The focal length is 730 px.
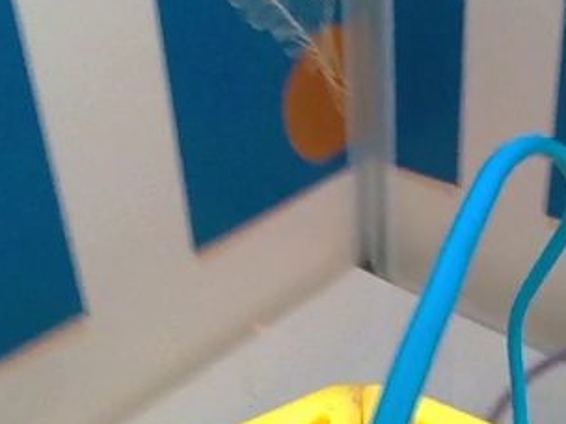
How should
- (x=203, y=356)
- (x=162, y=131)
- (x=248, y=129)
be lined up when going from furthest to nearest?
(x=203, y=356), (x=248, y=129), (x=162, y=131)

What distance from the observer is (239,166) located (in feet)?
2.591

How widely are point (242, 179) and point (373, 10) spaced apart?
247 mm

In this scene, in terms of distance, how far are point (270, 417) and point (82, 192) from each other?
60.2 centimetres

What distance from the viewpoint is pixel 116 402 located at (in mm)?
768

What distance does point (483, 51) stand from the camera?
30.04 inches

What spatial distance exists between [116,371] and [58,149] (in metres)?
0.244

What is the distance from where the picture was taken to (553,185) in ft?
2.512

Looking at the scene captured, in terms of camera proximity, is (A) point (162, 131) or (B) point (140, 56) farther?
(A) point (162, 131)

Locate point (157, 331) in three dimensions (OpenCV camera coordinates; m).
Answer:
(-0.127, 0.121, 0.778)

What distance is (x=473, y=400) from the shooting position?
2.427 ft

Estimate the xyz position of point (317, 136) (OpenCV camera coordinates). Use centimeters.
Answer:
(4.2, -9.0, 86.6)

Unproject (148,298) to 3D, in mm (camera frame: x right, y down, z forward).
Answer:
(-133, 85, 755)

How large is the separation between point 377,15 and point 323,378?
411mm

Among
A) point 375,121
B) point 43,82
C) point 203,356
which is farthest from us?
point 375,121

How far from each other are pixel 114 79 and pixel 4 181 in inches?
4.90

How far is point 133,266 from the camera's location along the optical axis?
728 millimetres

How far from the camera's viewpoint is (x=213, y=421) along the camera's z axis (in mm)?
744

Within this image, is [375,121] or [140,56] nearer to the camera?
[140,56]

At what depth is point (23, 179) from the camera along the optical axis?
24.29 inches

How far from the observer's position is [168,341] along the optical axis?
79.3cm

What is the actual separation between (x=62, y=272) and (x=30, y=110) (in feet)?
0.501
